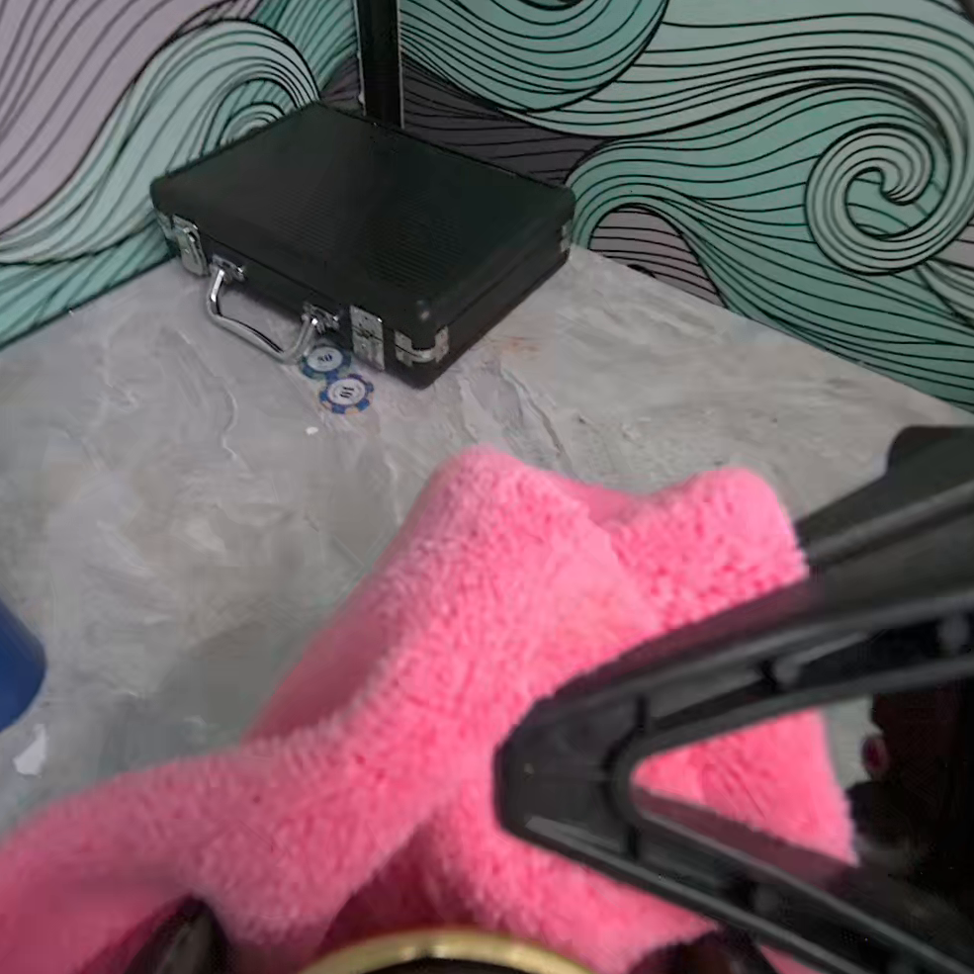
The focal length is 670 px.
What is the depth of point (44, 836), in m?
0.08
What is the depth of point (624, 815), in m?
0.07
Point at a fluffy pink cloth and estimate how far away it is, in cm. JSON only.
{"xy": [332, 833], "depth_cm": 7.6}
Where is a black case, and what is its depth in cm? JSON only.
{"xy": [385, 235], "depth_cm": 50.2}
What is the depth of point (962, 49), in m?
0.43
